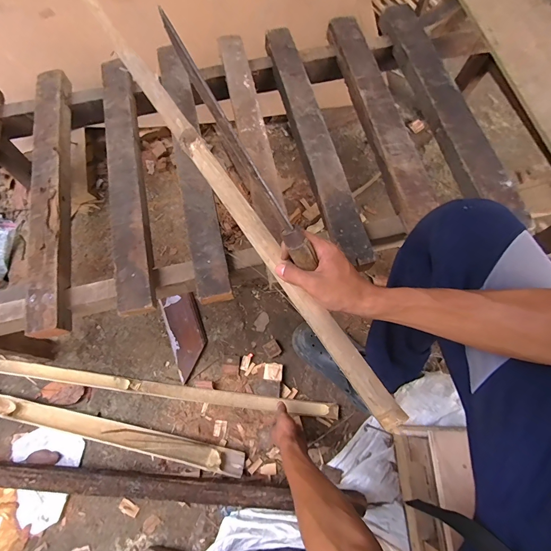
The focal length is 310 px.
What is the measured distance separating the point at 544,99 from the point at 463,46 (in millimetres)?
321

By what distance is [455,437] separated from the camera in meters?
0.52

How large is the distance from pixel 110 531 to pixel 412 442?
0.70m

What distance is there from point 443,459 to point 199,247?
1.766ft

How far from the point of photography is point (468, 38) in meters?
0.83

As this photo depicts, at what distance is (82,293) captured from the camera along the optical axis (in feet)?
1.81

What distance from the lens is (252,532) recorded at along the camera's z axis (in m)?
0.63

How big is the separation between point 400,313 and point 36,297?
1.916 ft

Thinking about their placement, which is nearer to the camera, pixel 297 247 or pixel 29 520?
pixel 297 247

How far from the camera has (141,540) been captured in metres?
0.65

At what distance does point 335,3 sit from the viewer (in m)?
1.12

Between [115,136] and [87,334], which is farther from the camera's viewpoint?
[87,334]

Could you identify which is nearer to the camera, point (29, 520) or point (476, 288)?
point (476, 288)

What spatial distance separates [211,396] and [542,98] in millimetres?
912

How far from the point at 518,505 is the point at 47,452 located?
2.936 feet

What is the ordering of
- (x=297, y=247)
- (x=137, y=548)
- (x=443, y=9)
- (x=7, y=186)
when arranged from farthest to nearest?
(x=7, y=186) > (x=443, y=9) > (x=137, y=548) > (x=297, y=247)

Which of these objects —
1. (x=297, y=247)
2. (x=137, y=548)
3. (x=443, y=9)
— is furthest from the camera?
(x=443, y=9)

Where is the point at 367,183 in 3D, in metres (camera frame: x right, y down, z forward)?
(0.278, -0.279, 1.012)

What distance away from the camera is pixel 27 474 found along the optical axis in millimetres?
618

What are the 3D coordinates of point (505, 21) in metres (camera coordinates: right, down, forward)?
(0.454, -0.502, 0.687)

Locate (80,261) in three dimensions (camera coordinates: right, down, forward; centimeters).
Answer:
(-57.2, -3.8, 88.3)

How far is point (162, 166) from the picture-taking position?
3.318ft

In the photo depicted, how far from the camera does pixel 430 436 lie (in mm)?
535
